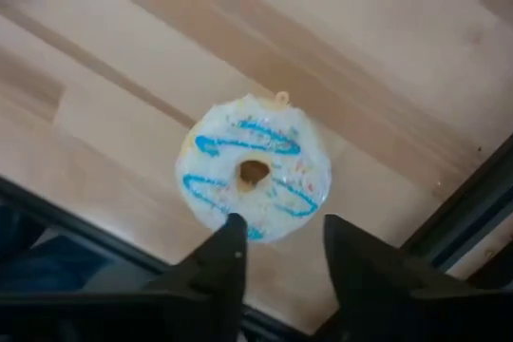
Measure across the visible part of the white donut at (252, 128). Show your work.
True span ≈ 6.9 cm
Edge pixels: (187, 202), (317, 137)
Span in pixels = √((317 − 187)² + (202 − 137)²) = 145 px
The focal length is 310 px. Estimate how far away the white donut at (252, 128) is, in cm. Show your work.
Distance = focal length × true span / span in pixels = 310 × 6.9 / 145 = 14.8 cm
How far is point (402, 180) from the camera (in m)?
0.19
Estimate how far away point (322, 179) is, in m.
0.15
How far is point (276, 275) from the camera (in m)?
0.23
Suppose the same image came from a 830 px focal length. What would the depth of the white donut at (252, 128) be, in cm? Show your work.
Distance = focal length × true span / span in pixels = 830 × 6.9 / 145 = 39.5 cm
